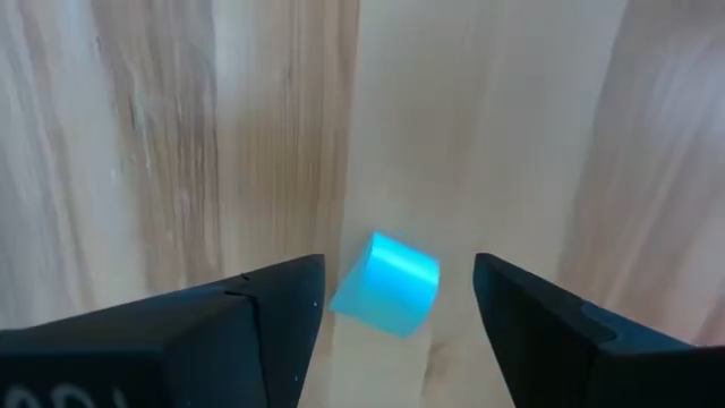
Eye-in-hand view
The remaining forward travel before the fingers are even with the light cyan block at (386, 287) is 0.016 meters.
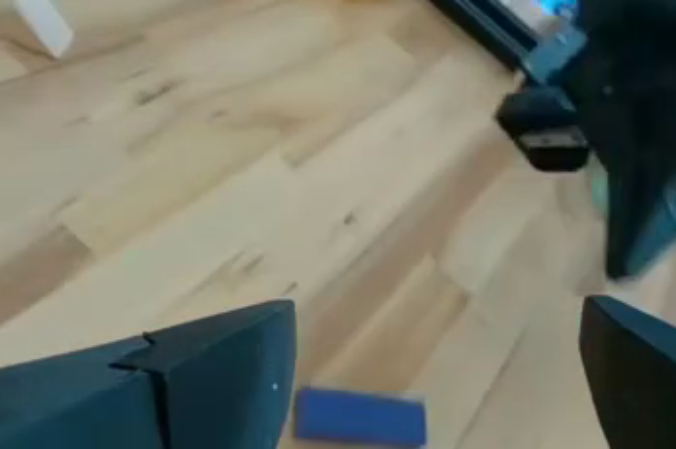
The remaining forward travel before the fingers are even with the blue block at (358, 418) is 0.192 meters.
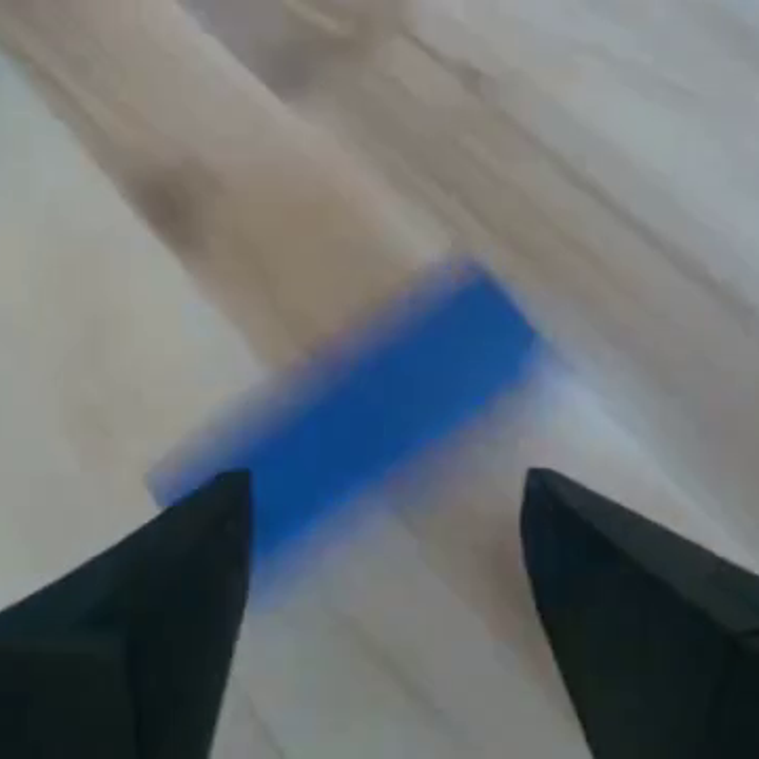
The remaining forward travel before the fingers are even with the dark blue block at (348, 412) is 0.033 meters.
